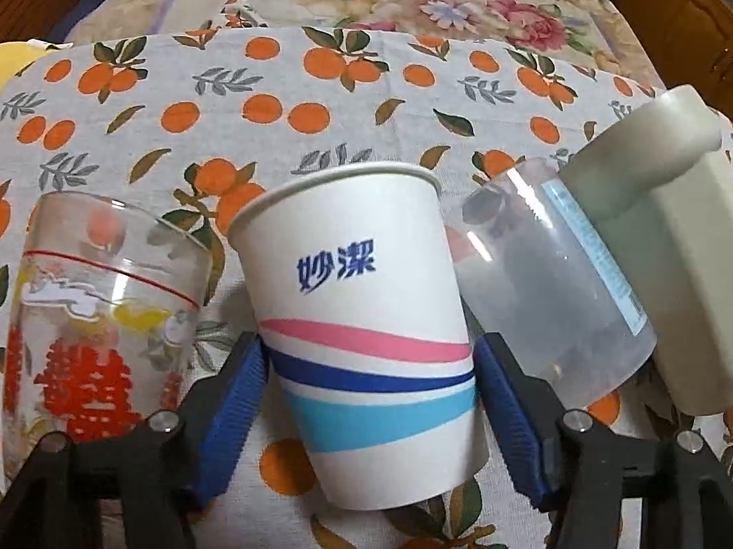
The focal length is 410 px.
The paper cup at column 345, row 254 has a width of 5.2cm.
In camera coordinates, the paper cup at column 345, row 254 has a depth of 9.4cm.
